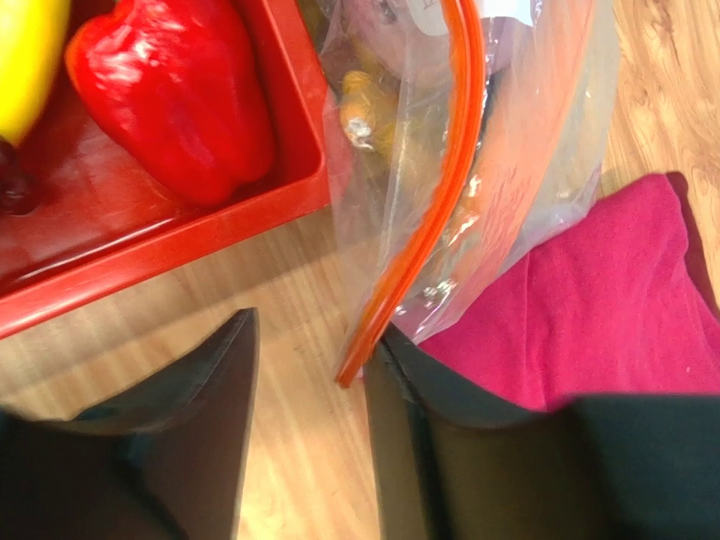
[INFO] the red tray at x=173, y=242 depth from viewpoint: 6.8 inches
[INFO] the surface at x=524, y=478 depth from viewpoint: 1.8 inches
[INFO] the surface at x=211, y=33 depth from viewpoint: 7.1 inches
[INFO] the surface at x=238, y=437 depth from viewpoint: 4.5 inches
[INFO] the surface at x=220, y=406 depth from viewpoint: 3.6 inches
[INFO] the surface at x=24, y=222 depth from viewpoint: 8.5 inches
